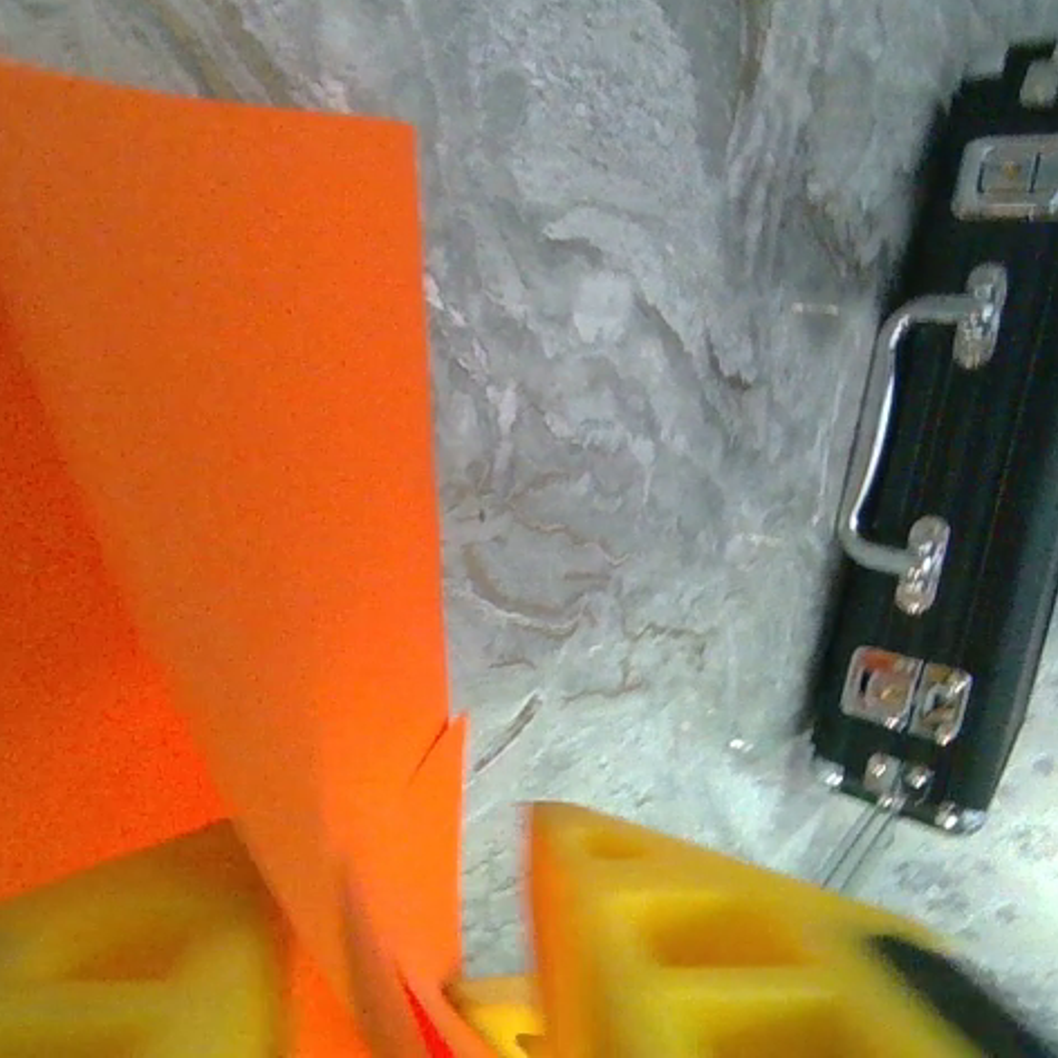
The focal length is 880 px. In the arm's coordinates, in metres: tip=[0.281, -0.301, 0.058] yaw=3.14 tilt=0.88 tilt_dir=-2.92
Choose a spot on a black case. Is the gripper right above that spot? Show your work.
Black case: at (989, 442)
Going straight down, the gripper lands at: (184, 730)
Offset right in the picture ~ 0.320 m
Offset up in the picture ~ -0.001 m
Picture right, in the arm's axes = (cos(yaw), sin(yaw)) = (cos(3.14), sin(3.14)) = (-1.000, 0.002)
Picture up, in the arm's axes = (-sin(yaw), cos(yaw)) = (-0.002, -1.000)
Move = offset right * picture right + offset up * picture up = 0.320 * (-1.000, 0.002) + (-0.001) * (-0.002, -1.000) = (-0.320, 0.002) m
Target = tip + move = (0.281, -0.301) + (-0.320, 0.002) = (-0.039, -0.299) m
Length of the move = sqrt((-0.320)**2 + 0.002**2) = 0.320 m
Lined up (within 0.02 m)? 0.320 >= 0.02, so no
